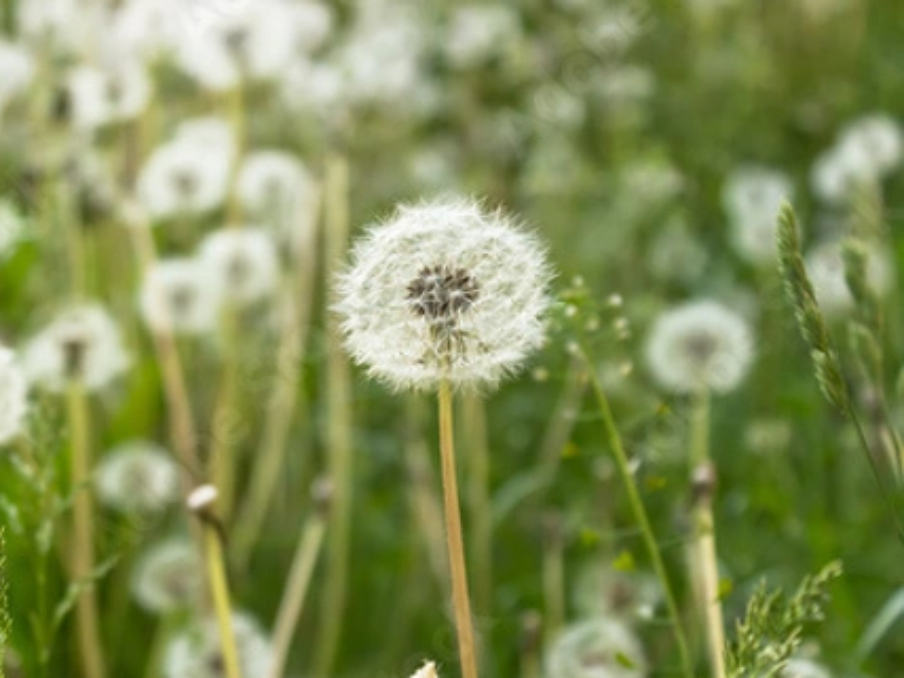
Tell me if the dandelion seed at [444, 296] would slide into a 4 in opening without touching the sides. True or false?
True.

